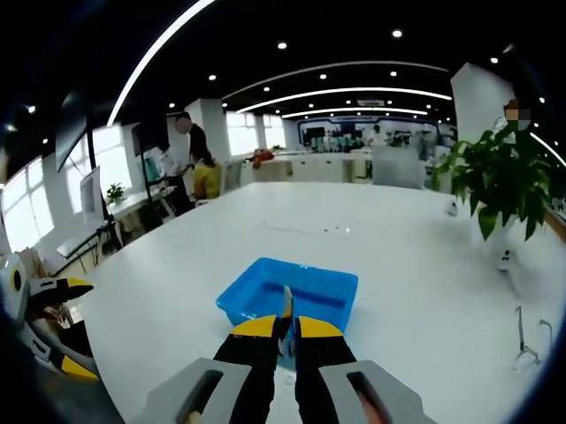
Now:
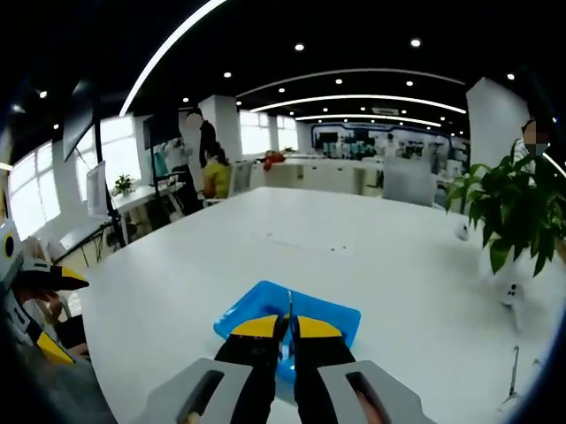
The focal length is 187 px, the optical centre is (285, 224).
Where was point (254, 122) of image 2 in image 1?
[240, 123]
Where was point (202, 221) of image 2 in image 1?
[197, 218]
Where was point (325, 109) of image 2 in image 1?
[311, 105]
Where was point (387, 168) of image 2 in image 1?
[376, 157]
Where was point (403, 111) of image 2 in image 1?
[389, 102]
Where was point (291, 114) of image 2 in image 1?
[277, 112]
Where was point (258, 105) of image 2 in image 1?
[244, 106]
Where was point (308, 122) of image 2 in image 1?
[294, 119]
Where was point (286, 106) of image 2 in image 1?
[272, 105]
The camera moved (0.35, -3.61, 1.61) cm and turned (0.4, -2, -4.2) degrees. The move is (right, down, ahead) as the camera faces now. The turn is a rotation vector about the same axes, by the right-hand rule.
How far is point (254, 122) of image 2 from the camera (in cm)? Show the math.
Match in image 1: (240, 123)
Lens distortion: too large to triangulate
Depth ≈ 492.1 cm
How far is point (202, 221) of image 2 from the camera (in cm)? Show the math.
Match in image 1: (197, 218)
Lens distortion: too large to triangulate
Depth ≈ 72.0 cm
